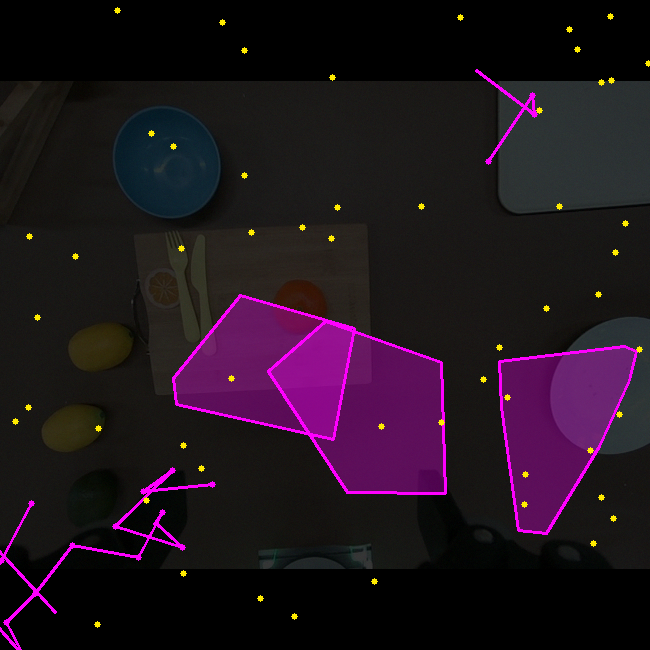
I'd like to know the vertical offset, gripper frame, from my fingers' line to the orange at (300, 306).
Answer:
6.1 centimetres up in the wrist view.
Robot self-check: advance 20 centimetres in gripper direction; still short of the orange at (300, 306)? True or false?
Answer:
True.
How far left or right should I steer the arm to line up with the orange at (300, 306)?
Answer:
Estimate: 2.7 centimetres to the left.
